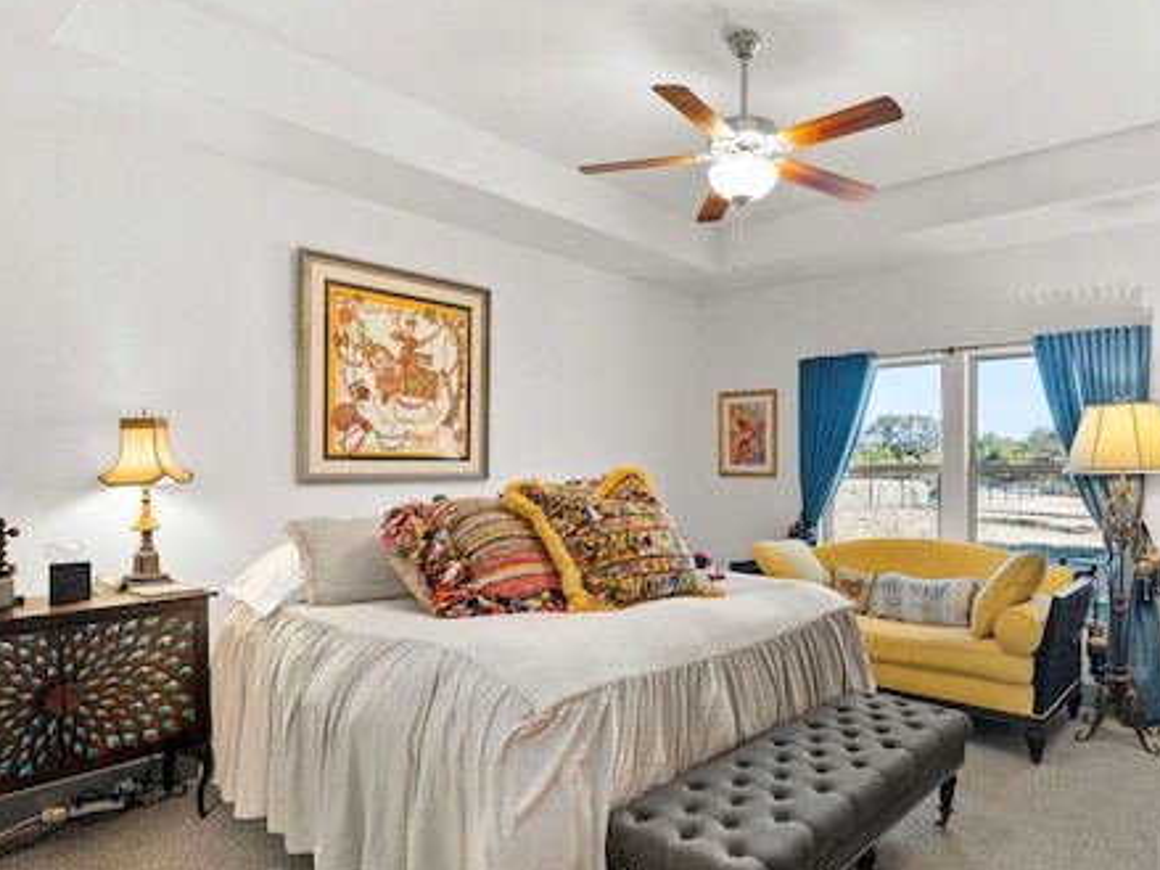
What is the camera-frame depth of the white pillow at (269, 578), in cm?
288.5
